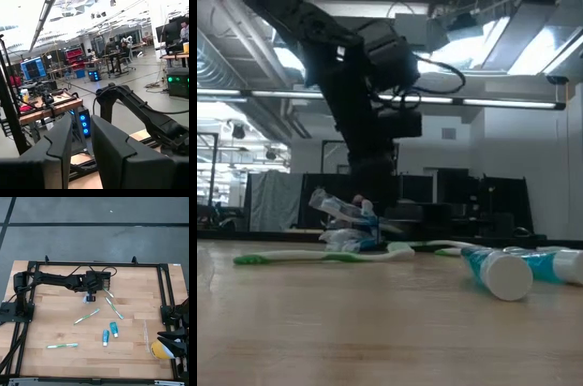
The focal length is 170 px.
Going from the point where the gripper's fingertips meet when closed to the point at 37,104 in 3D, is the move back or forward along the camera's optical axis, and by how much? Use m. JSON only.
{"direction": "forward", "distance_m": 2.072}

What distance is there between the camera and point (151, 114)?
56.9 centimetres

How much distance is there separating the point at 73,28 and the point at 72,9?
24.04 inches

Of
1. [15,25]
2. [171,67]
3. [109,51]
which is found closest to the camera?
[171,67]

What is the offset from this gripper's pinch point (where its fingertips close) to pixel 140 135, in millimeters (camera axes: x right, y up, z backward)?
(272, -220, -939)

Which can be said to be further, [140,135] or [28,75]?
[28,75]

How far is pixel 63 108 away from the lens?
2009mm

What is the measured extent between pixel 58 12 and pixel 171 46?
11.753 feet

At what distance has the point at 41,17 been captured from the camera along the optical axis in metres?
3.543

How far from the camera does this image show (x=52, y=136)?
0.072 meters

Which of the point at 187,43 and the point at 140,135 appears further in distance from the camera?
the point at 187,43

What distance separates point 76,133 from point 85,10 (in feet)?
15.234

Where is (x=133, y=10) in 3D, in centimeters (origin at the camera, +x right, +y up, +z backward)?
(131.2, 287.4, -605.9)

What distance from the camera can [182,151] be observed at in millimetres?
506

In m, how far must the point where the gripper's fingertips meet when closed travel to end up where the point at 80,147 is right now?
2.309

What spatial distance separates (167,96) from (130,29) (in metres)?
3.393

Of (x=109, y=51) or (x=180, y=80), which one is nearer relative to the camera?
(x=180, y=80)

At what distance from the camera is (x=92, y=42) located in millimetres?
6216

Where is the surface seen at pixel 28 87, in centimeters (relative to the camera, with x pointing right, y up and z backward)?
(-114.2, 11.4, -281.0)

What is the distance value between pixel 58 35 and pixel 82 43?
37.53 inches

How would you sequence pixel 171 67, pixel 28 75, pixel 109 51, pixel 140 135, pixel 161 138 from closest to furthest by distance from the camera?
pixel 161 138 → pixel 140 135 → pixel 28 75 → pixel 171 67 → pixel 109 51

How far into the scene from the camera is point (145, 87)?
15.864 feet

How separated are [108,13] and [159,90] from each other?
129.30 inches

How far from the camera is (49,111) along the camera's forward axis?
76.36 inches

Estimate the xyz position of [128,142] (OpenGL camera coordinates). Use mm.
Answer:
(14, -20, -72)

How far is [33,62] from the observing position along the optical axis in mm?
3264

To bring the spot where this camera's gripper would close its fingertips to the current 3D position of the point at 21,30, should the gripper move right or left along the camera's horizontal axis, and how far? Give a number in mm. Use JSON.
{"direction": "left", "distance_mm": 2265}
